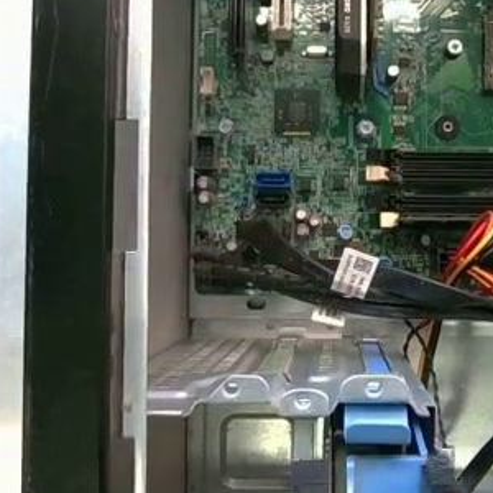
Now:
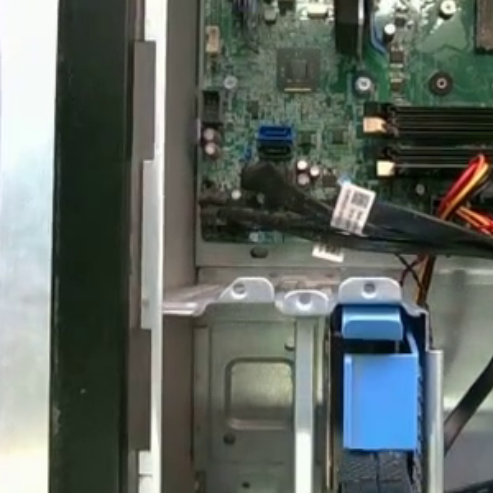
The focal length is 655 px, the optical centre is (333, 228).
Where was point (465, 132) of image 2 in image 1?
[473, 179]
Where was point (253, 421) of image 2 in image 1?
[250, 481]
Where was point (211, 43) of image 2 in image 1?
[205, 85]
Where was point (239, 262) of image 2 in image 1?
[234, 313]
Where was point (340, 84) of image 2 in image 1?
[341, 128]
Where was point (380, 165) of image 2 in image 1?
[383, 216]
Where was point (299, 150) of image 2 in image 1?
[298, 197]
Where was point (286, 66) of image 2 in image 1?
[284, 109]
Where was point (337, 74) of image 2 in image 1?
[338, 117]
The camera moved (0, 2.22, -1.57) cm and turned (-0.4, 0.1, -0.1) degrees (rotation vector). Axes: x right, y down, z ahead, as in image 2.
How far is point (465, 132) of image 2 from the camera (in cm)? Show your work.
Same point in image 1: (473, 179)
Lens distortion: small
Corrected for the turn = (473, 179) rotated by (0.4, -0.1, 0.1) degrees = (472, 175)
Shift in y = 175 − 132 = 43 px
Pixels from centre = 175 − 228 = -53 px
Depth = (focal length × move down − pixels from centre × move ahead) / shift = (655 × 2.22 − (-53) × (-1.57)) / 43 = (1454.1 − 83.21) / 43 = 1370.89 / 43 = 31.9 cm
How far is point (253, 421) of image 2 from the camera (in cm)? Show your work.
Same point in image 1: (250, 481)
Lens distortion: small
Corrected for the turn = (250, 481) rotated by (0.4, -0.1, 0.1) degrees = (249, 476)
Shift in y = 476 − 421 = 55 px
Pixels from centre = 476 − 228 = 248 px
Depth = (focal length × move down − pixels from centre × move ahead) / shift = (655 × 2.22 − 248 × (-1.57)) / 55 = (1454.1 − (-389.36)) / 55 = 1843.46 / 55 = 33.5 cm
